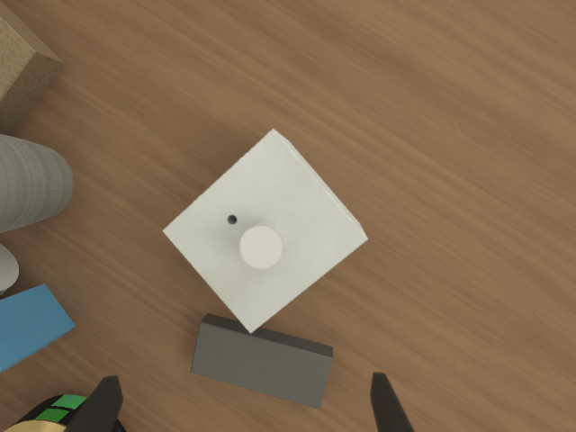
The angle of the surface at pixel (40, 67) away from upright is 0°.
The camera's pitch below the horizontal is 80°.
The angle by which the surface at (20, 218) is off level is 86°.
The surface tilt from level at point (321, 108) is 0°.
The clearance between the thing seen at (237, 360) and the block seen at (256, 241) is 22 mm.
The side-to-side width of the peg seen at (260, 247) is 17 mm.
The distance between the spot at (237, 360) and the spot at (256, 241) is 108 mm.
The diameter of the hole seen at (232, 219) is 5 mm.
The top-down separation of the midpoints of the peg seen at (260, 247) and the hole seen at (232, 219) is 19 mm.
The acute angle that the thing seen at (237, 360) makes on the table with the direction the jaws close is 13°.
